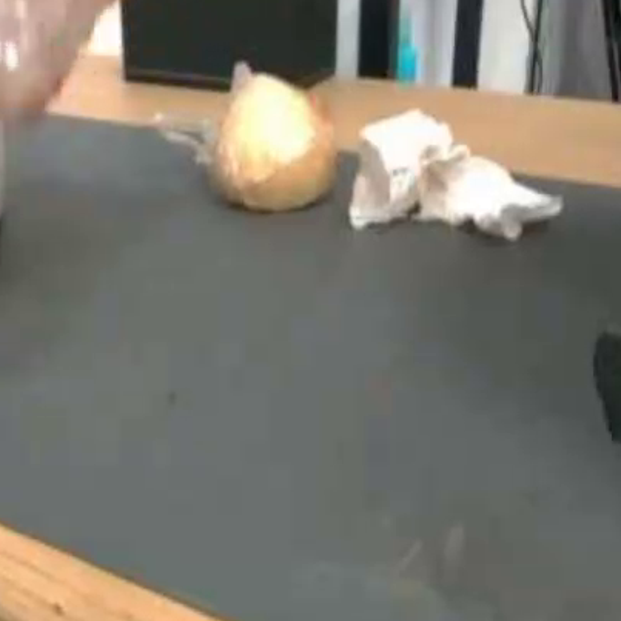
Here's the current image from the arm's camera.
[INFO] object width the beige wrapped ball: 7.7 cm.
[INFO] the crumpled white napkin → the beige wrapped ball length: 10.6 cm.
